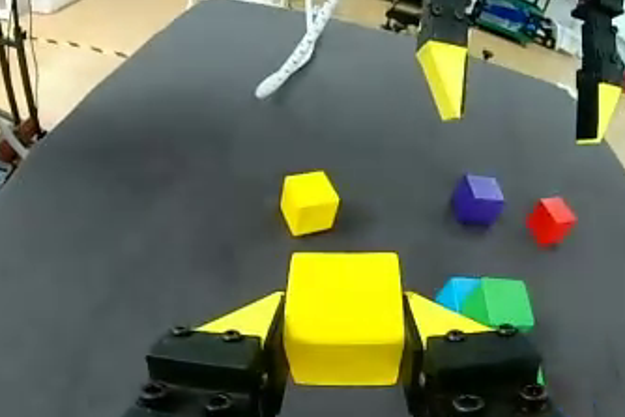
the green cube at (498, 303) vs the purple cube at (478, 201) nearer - the green cube
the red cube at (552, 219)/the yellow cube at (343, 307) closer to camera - the yellow cube
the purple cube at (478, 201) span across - 4 cm
